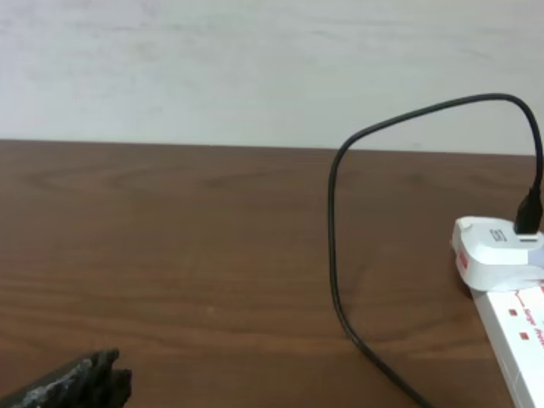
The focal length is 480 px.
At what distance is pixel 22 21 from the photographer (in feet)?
1.936

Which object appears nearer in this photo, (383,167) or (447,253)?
(447,253)

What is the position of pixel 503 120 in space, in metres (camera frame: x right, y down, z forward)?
(0.292, -0.106, 0.573)

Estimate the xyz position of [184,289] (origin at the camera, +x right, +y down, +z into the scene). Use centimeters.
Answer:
(-6.8, 6.8, 39.4)

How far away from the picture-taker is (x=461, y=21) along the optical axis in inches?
20.71

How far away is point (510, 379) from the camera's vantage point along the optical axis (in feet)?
0.888

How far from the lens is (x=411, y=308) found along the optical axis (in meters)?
0.348

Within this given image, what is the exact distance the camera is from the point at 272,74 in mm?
583

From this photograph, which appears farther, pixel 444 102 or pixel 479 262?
pixel 444 102

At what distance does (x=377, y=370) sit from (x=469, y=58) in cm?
40.7

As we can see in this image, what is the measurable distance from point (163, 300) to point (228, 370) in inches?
3.72

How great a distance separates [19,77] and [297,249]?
0.417 metres

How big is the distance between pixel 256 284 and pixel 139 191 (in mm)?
221

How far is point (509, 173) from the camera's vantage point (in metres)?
0.536

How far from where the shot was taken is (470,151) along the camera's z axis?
0.597 meters

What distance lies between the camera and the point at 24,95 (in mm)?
634

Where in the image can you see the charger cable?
[333, 252]
